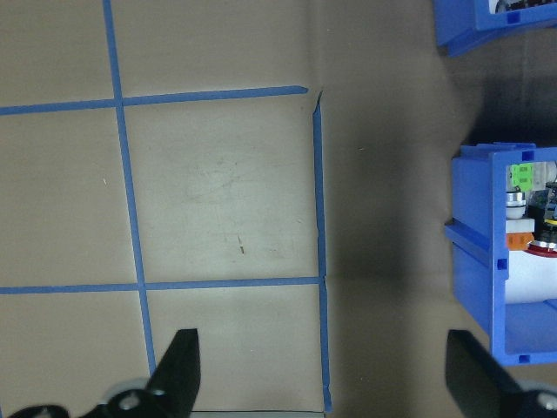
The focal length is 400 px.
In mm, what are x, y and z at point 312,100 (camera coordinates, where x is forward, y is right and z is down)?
(475, 36, -128)

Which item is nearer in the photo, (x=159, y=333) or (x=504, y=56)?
(x=504, y=56)

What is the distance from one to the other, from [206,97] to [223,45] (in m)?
0.06

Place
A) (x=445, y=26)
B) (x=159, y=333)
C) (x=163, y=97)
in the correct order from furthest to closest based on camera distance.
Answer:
(x=159, y=333) → (x=163, y=97) → (x=445, y=26)

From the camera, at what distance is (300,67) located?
468 mm

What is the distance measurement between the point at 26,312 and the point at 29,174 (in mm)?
192

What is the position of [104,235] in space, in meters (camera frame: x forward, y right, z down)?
(0.524, -0.231, 0.034)

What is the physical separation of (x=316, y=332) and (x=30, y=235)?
1.304ft

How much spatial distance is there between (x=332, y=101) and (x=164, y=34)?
0.21 meters

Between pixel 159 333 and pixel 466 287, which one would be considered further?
pixel 159 333

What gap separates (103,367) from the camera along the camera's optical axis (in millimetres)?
563

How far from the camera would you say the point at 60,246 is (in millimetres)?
531

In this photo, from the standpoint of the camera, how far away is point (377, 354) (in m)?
0.53

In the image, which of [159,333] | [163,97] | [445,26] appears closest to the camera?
[445,26]

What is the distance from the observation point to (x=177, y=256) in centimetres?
52.4

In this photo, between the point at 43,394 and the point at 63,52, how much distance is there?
0.47m

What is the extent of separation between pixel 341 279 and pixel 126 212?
28.8 centimetres

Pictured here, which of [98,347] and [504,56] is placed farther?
[98,347]

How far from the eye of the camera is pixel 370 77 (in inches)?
18.33

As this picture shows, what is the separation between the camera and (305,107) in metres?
0.48

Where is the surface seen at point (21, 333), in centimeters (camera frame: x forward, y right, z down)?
(56.0, -36.4, 17.3)

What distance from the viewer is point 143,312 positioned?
0.54 metres

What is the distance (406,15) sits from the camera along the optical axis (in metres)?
0.45
